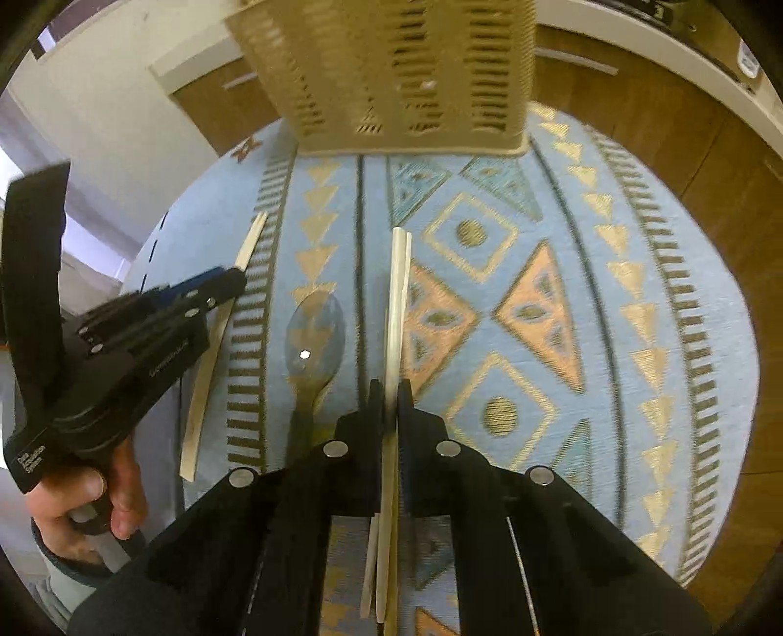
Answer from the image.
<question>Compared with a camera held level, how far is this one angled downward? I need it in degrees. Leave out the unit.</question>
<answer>67</answer>
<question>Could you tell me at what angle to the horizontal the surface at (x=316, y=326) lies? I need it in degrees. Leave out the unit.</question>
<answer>1</answer>
